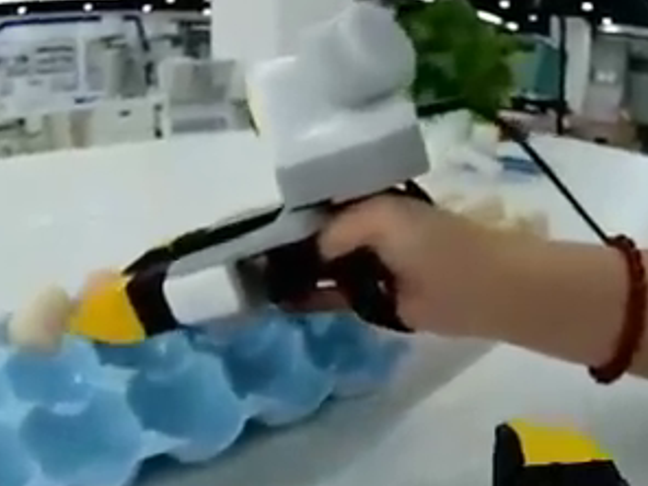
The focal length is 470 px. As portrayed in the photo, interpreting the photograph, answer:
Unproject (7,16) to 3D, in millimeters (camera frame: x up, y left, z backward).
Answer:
(3159, 4241, -4751)

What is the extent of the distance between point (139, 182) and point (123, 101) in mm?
2295

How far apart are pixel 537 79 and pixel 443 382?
212.6 centimetres

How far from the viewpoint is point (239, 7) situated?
12.053 feet

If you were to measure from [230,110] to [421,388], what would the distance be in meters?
3.22

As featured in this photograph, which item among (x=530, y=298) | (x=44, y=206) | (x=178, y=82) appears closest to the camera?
(x=530, y=298)

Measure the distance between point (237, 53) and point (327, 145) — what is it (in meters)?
4.07

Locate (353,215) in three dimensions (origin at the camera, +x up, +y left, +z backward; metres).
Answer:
(0.012, -0.013, -0.210)

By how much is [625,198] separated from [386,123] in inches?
33.88

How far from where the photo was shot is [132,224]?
511 mm

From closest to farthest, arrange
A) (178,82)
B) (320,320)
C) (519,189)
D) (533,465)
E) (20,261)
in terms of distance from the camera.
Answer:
1. (533,465)
2. (320,320)
3. (20,261)
4. (519,189)
5. (178,82)

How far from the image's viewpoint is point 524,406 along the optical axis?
0.25m

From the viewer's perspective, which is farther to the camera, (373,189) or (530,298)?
(373,189)

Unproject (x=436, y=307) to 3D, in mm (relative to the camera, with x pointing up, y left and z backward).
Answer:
(-29, -51, -203)

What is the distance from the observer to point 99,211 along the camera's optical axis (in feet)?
1.81

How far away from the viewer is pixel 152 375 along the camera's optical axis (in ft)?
0.66

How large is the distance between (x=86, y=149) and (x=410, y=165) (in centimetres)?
97.2

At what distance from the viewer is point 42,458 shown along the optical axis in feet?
0.48

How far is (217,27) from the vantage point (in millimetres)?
3970

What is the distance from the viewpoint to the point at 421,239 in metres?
0.20

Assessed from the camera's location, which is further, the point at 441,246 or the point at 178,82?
the point at 178,82

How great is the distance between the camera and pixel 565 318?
18.2 centimetres

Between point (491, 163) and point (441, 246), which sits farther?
point (491, 163)
